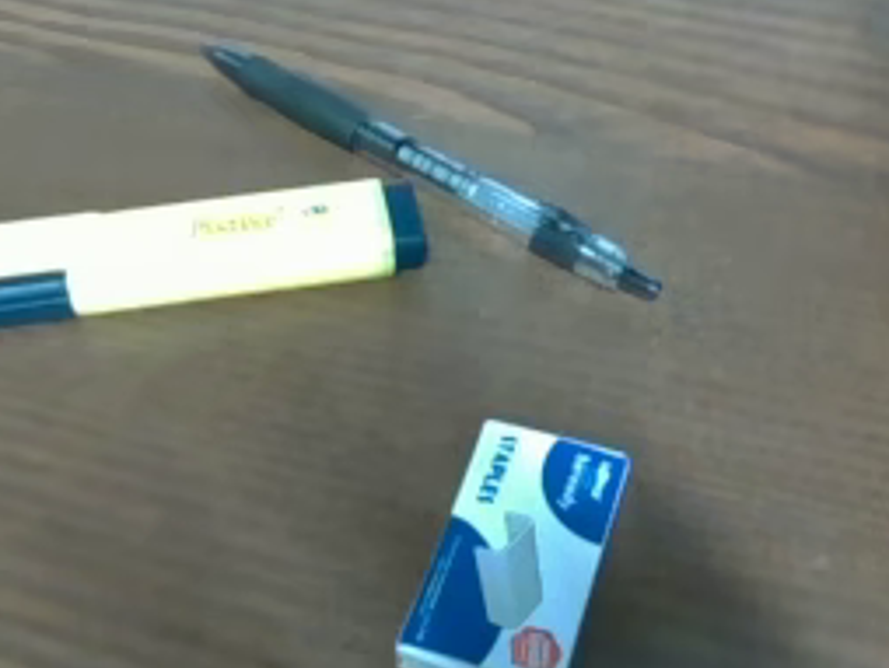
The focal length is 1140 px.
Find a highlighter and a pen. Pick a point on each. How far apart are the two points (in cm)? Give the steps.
Highlighter: pixel (68, 267), depth ≈ 25.8 cm
Pen: pixel (568, 246), depth ≈ 27.7 cm
Gap across the image ≈ 11.6 cm
Depth gap = 27.7 - 25.8 = 1.9 cm
Distance = √(gap across the image² + depth gap²) = √(11.6² + 1.9²) = 11.8 cm
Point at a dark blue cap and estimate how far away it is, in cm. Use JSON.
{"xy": [8, 302], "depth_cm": 25.6}
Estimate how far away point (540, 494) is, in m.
0.222
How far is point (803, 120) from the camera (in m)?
0.316
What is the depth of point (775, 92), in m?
0.323
